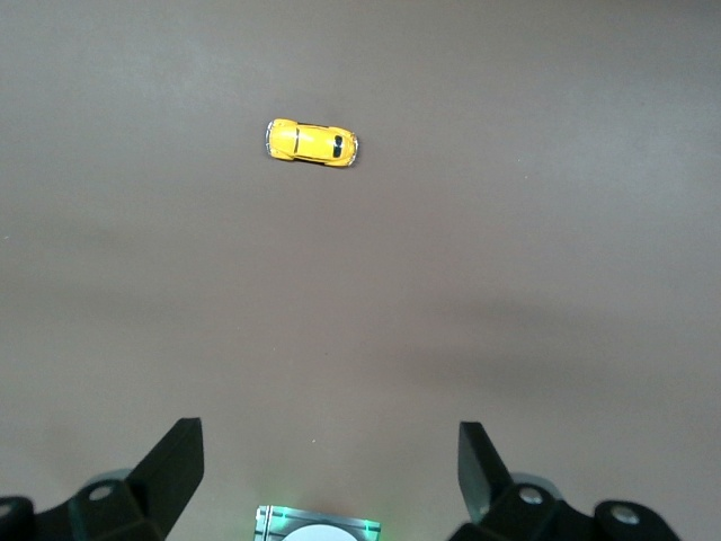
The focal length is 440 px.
From the fingertips, how far forward (along the gripper axis) is the small yellow car? Roughly is fine.
Answer: 15 inches.
To get the small yellow car straight ahead of the gripper, up or down in its camera view?
Answer: Up.
Tell me whether the small yellow car is left or right of the end effector.
Answer: Left.
